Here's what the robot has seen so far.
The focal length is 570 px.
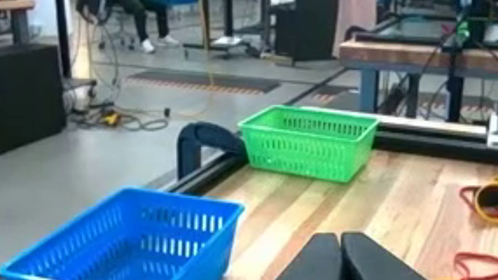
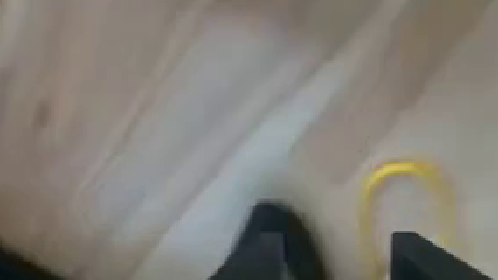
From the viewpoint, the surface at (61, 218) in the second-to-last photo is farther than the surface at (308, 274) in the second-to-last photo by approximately 2.49m.
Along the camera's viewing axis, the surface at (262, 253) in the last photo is 0.09m out.
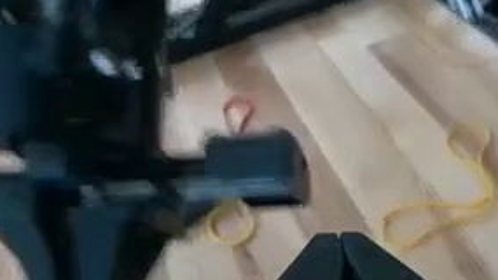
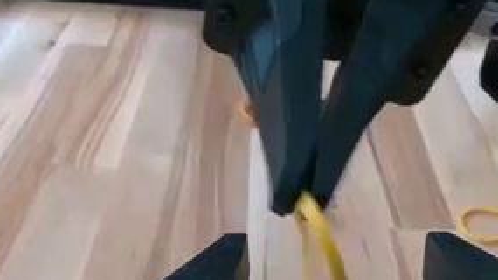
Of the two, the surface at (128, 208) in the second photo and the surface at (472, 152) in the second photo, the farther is the surface at (128, 208) in the second photo.
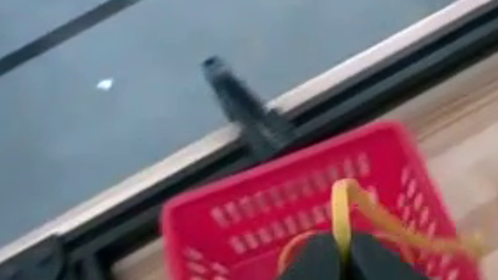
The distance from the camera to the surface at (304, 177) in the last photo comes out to 0.25m.
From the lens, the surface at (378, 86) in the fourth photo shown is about 0.13m away.
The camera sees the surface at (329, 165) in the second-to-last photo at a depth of 0.12m.
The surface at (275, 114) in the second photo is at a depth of 0.14m.
